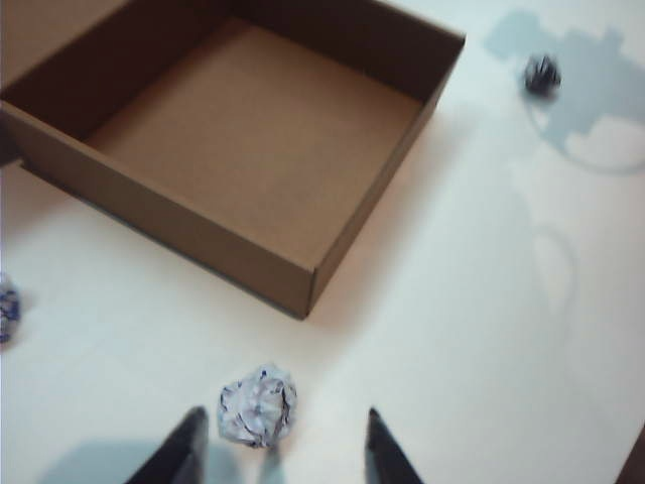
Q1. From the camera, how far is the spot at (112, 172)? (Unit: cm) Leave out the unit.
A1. 22.3

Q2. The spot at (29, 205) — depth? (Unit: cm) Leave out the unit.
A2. 26.8

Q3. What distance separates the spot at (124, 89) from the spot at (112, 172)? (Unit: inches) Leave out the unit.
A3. 4.3

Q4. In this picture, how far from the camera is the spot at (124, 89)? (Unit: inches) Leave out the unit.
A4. 12.0

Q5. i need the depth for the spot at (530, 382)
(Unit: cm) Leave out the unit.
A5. 25.4

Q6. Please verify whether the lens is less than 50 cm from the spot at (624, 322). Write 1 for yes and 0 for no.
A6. 1

